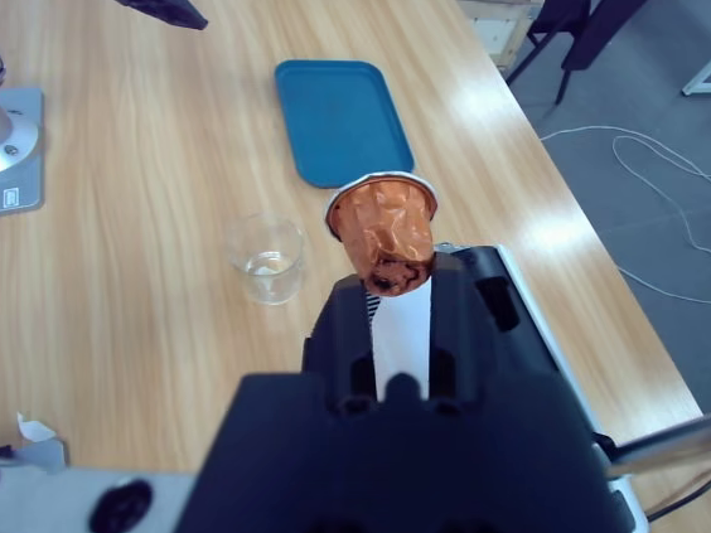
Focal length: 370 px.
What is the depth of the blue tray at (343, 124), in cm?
58.1
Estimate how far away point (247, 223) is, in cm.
45.6
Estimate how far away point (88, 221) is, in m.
0.42
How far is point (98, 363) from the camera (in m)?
0.36
